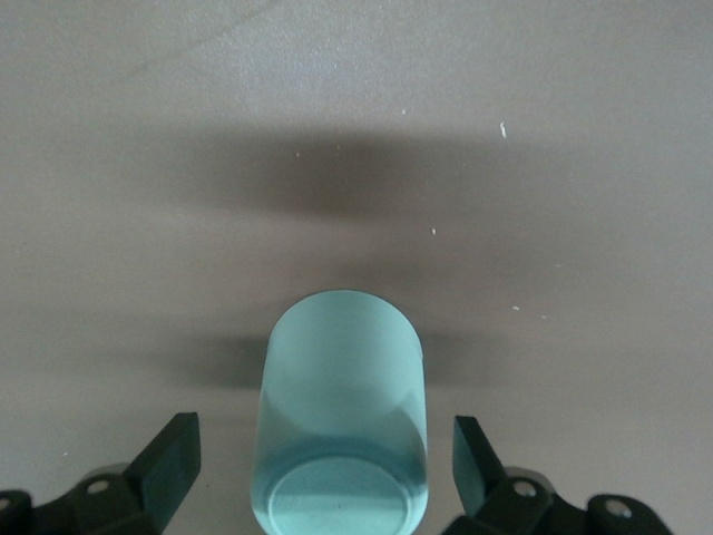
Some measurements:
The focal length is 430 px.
pixel (121,23) distance from pixel (502,297) (inches): 7.3
depth to pixel (109,401) (inches): 8.4
point-to-point distance pixel (109,401)–pixel (344,190) (inches): 6.2
distance camera to pixel (121,23) (inches): 6.0
depth reading for pixel (177,107) (inches): 6.5
pixel (502,297) camera depth (inches): 7.7
spatial distance pixel (609,414) to pixel (373,387) (inches): 5.8
pixel (609,414) z-depth (inches): 8.7
